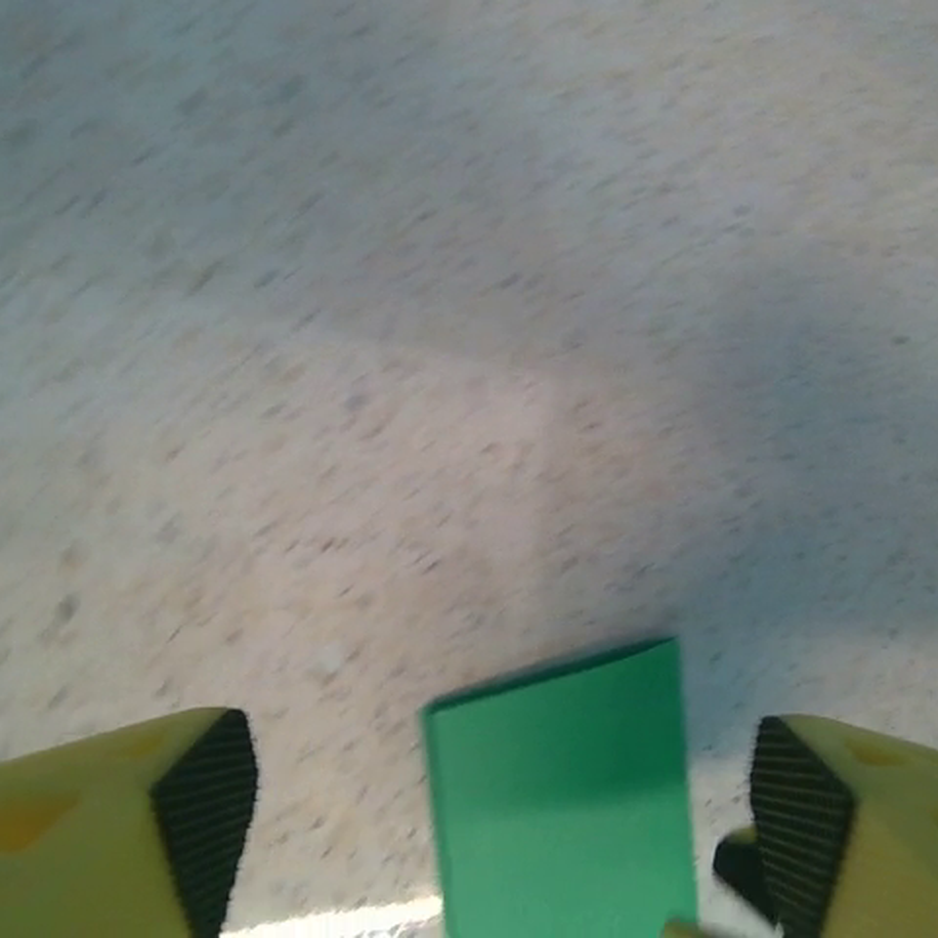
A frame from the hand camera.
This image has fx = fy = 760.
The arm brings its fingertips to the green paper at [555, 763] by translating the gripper 1.7 centimeters to the right, 11.7 centimeters down and 10.3 centimeters forward.
